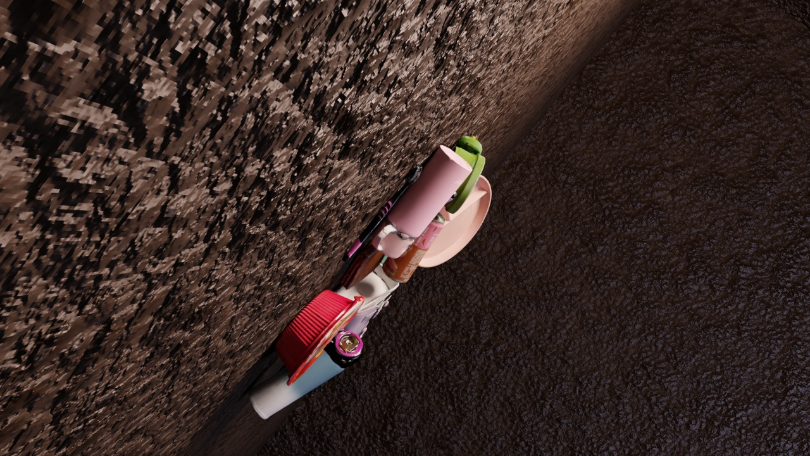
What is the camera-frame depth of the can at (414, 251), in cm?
108.3
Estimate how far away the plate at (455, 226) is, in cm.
121.2
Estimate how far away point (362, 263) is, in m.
1.05
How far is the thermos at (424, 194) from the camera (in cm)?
94.2
